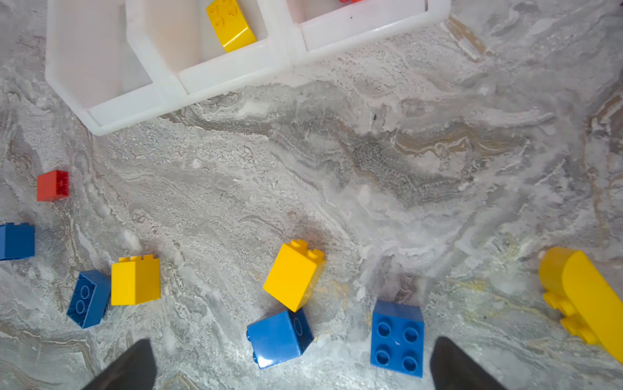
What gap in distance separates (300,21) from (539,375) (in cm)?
29.1

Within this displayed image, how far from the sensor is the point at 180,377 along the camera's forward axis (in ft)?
0.901

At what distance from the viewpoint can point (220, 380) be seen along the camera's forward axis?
10.31 inches

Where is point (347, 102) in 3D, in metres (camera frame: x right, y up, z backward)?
(0.031, 0.076, -0.253)

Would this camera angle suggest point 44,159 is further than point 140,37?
Yes

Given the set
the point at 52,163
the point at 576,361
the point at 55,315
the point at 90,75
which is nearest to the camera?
the point at 576,361

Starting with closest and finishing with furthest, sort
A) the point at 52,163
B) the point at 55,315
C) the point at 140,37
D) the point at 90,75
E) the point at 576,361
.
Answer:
the point at 576,361 < the point at 140,37 < the point at 90,75 < the point at 55,315 < the point at 52,163

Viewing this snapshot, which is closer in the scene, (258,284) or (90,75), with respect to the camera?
(258,284)

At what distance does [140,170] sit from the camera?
316mm

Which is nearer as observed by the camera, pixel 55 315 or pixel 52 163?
pixel 55 315

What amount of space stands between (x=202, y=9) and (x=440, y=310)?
0.358 metres

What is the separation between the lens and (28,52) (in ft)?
1.338

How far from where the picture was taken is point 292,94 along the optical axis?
26.9cm

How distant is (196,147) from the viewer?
29.6 cm

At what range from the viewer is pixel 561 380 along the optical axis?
19.5cm

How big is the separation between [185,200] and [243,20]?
177mm

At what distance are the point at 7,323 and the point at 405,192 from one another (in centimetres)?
53.3

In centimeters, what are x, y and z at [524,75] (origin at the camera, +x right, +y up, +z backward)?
(15.3, 8.1, -21.8)

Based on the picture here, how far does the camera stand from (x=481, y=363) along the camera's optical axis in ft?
0.683

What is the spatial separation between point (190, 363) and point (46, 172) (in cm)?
32.3

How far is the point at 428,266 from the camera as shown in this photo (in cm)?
22.3

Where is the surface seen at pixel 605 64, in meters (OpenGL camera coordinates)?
(0.195, 0.082, -0.205)

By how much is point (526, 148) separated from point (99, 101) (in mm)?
404
